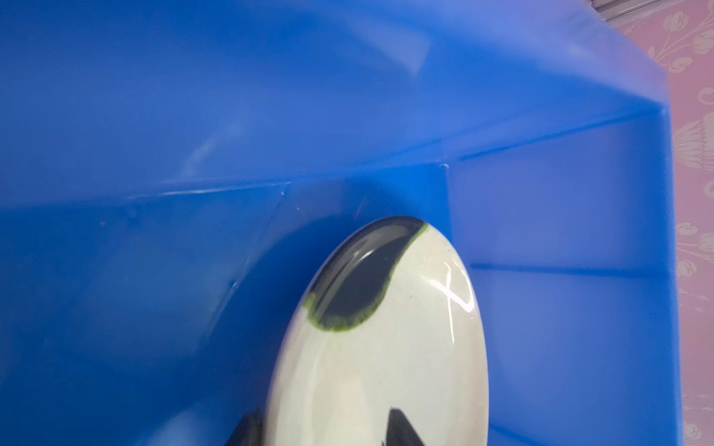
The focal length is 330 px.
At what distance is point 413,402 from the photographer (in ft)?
0.511

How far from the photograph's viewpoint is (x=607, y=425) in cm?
17.0

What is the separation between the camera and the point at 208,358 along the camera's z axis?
0.336ft

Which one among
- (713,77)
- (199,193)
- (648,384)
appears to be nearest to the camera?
(199,193)

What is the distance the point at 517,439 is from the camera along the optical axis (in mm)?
200

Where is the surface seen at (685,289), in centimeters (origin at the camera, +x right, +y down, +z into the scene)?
(48.2, 9.5, 54.0)

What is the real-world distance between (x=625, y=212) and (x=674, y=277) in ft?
0.100

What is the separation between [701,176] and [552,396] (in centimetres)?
51.8

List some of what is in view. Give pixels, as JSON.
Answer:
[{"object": "blue plastic bin", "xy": [110, 152]}]

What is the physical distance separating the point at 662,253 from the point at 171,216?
0.190m

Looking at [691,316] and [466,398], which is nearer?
[466,398]

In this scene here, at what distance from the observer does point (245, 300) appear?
11.3 centimetres

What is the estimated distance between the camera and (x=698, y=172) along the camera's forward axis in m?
0.516

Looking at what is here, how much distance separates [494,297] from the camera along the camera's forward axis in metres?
0.198

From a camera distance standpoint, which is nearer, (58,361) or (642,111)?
(58,361)

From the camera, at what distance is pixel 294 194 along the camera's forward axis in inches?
5.08

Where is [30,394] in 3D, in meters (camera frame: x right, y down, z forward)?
(-0.078, 0.039, 0.071)

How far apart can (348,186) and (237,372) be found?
0.278 ft
